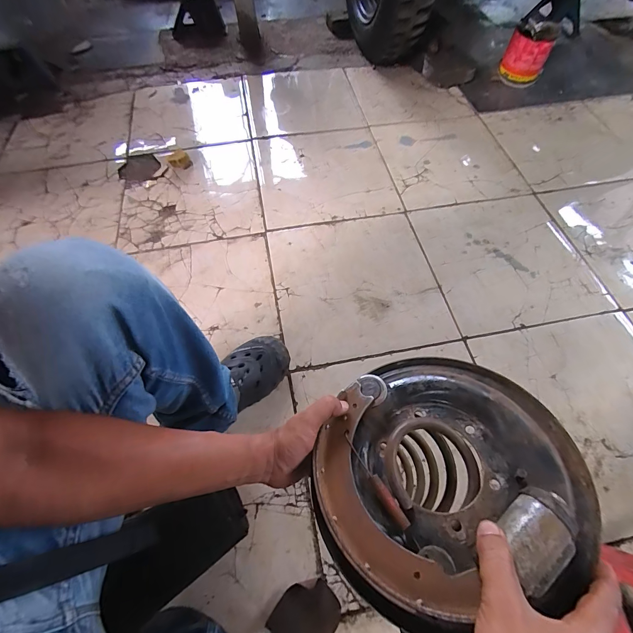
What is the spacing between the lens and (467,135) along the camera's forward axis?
106.2 centimetres

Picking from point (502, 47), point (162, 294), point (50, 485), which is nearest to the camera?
point (50, 485)

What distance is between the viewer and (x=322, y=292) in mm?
806

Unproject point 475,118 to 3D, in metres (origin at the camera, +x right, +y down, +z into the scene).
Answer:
(0.549, -0.687, 1.111)

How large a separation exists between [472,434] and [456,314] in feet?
1.511

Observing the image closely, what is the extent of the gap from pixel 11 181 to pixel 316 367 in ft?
3.445

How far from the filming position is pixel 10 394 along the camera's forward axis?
266 millimetres

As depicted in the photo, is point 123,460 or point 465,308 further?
point 465,308

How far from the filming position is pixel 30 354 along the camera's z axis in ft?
0.841

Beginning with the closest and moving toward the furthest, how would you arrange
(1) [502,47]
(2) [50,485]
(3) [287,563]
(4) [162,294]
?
(2) [50,485] < (4) [162,294] < (3) [287,563] < (1) [502,47]

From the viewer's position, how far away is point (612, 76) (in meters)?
1.167

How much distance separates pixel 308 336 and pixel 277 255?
25.1cm

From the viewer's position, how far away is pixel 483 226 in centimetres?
90.1

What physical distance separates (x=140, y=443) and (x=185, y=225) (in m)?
0.736

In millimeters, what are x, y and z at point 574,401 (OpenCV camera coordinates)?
(537, 176, 696)

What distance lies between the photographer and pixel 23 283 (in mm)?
247

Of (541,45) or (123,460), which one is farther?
(541,45)

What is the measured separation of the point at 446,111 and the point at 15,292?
4.405 ft

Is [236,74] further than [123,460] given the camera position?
Yes

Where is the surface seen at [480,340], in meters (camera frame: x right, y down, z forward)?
(0.376, 0.052, 0.757)

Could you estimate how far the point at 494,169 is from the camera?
994mm

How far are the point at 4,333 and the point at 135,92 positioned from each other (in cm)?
122.0

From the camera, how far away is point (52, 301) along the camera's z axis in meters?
0.249
